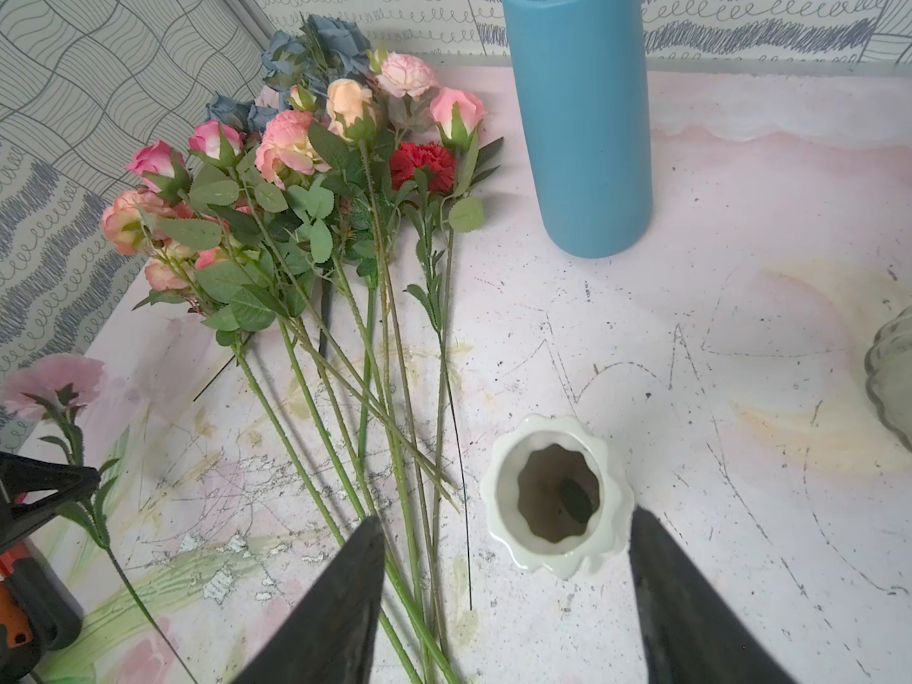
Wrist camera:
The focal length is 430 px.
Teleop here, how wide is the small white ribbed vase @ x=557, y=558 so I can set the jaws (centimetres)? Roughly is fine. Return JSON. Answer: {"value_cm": 5}
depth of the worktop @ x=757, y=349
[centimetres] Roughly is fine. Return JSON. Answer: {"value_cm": 32}
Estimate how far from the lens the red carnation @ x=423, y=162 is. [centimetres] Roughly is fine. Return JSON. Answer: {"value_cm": 42}
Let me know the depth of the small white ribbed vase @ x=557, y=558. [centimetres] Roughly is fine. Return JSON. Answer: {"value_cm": 15}
